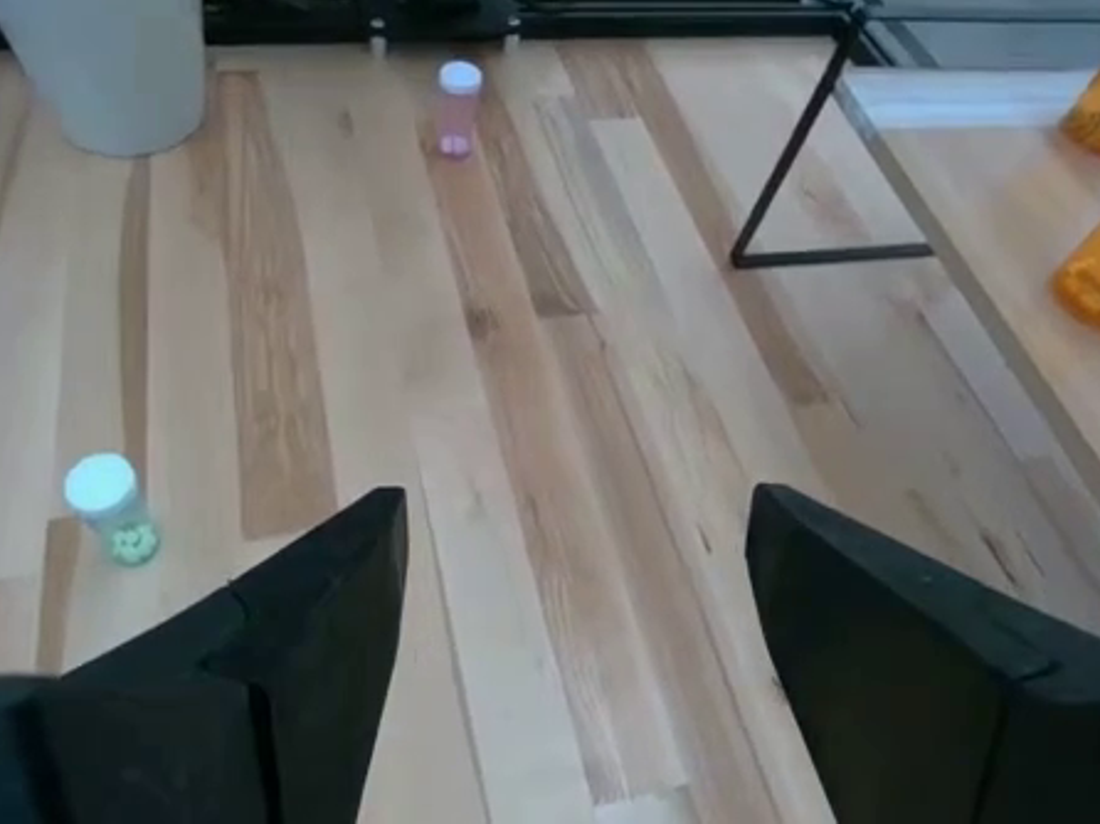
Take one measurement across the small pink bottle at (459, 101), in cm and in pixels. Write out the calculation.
True size ≈ 6.3 cm
Edges: (455, 157), (462, 63)
Size in pixels = √((462 − 455)² + (157 − 63)²) = 94 px
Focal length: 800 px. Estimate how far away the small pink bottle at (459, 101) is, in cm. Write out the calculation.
Distance from the camera = focal length × true size / size in pixels = 800 × 6.3 / 94 = 53.6 cm
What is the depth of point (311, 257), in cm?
48.6
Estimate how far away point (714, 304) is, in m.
0.510
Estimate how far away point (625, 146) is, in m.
0.589
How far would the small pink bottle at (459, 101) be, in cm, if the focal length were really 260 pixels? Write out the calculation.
Distance from the camera = focal length × true size / size in pixels = 260 × 6.3 / 94 = 17.4 cm
